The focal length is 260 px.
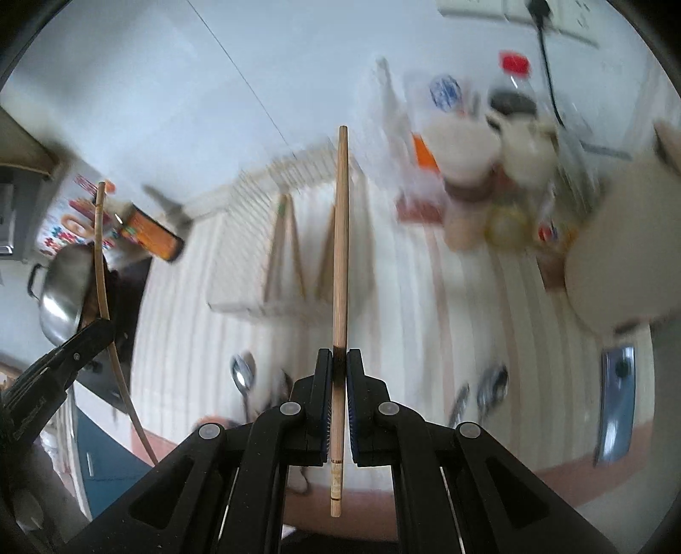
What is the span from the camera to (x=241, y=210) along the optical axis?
0.49 metres

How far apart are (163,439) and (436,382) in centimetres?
49.5

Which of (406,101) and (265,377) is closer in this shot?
(406,101)

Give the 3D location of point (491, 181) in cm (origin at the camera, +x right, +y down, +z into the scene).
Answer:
(14.8, -10.5, 20.8)

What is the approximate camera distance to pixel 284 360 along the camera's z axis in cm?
34.6

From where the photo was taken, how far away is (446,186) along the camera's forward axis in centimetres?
23.6

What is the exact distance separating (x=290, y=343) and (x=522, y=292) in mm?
319

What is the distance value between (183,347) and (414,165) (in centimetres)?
48.0

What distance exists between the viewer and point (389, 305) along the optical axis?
12.94 inches

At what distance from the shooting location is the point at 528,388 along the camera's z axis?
0.772ft

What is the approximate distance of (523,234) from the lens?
11.50 inches

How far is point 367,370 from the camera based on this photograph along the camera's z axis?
0.31m

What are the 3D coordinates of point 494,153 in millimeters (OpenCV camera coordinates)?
(133, -118, 175)

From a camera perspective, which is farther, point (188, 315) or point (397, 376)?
point (188, 315)

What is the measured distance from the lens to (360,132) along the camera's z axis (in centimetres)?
27.8

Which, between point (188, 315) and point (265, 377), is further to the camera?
point (188, 315)

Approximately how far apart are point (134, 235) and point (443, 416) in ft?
1.97
